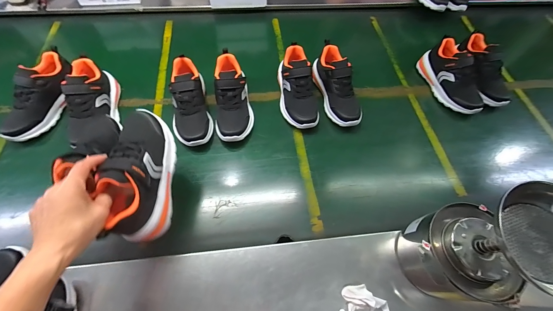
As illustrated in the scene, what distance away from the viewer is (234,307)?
16.40 inches

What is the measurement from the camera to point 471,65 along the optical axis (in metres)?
0.657

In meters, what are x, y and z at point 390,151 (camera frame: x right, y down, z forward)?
(0.284, -0.011, 0.617)

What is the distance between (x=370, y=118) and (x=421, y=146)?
0.465 ft

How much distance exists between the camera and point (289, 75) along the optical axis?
23.55 inches

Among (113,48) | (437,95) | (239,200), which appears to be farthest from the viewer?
(113,48)

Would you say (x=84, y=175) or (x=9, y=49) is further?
(x=9, y=49)

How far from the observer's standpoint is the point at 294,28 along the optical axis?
1.047m

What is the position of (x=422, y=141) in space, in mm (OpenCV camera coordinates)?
(373, -35, 629)

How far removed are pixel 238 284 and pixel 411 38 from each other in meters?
1.121

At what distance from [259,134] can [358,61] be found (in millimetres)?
800

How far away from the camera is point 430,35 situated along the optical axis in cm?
98.1

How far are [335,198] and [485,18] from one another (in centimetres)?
117.7

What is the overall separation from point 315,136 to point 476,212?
34.6 cm

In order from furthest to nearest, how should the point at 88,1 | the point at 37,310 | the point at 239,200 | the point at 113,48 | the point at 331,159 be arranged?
the point at 113,48 → the point at 88,1 → the point at 331,159 → the point at 239,200 → the point at 37,310

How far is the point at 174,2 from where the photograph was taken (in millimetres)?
895

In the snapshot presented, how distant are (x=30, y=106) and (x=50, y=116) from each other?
0.130 feet

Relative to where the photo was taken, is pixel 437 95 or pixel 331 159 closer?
pixel 331 159

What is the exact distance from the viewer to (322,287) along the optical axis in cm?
43.4

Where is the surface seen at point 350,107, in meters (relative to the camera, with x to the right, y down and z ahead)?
(0.181, -0.118, 0.607)

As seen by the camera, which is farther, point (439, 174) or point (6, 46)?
point (6, 46)

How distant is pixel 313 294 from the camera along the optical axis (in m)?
0.428

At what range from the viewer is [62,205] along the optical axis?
303mm
